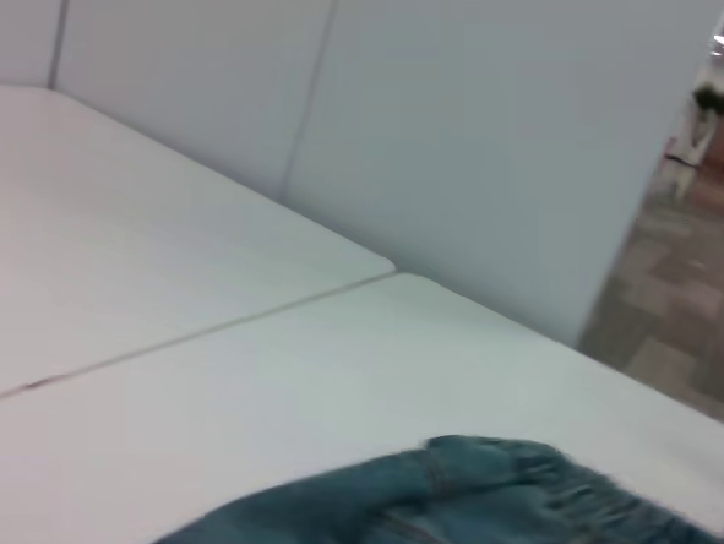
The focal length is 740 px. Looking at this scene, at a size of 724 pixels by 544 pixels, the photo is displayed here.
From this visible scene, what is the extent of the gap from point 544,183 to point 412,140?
0.498 ft

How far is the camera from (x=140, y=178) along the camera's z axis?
81.8cm

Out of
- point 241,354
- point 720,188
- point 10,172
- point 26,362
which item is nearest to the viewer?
point 26,362

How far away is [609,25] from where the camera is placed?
0.706 metres

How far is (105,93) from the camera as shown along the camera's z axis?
100.9 centimetres

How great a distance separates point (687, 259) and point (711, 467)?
433.0cm

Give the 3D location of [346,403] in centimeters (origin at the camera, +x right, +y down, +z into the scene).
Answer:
(-1.1, 9.0, 50.5)

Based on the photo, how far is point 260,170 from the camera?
0.916 m

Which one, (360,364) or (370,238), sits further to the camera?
(370,238)

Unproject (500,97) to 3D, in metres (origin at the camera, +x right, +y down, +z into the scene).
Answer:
(0.140, -0.177, 0.763)

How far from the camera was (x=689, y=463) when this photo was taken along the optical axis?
0.584 metres

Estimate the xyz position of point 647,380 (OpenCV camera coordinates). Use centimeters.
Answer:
(96.9, 36.9, 256.3)

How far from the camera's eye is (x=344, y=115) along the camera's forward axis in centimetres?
84.9

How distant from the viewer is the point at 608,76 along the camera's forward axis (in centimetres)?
71.3

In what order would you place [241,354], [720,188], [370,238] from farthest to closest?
1. [720,188]
2. [370,238]
3. [241,354]

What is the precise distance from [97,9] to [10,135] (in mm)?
263

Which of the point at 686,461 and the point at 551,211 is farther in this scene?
the point at 551,211

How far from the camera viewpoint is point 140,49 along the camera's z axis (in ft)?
3.179

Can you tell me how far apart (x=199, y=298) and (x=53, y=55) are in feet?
2.040

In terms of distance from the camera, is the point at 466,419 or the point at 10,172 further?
the point at 10,172

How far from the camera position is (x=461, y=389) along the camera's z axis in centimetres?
58.2

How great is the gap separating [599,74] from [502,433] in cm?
37.3

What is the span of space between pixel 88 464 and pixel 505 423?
0.302m
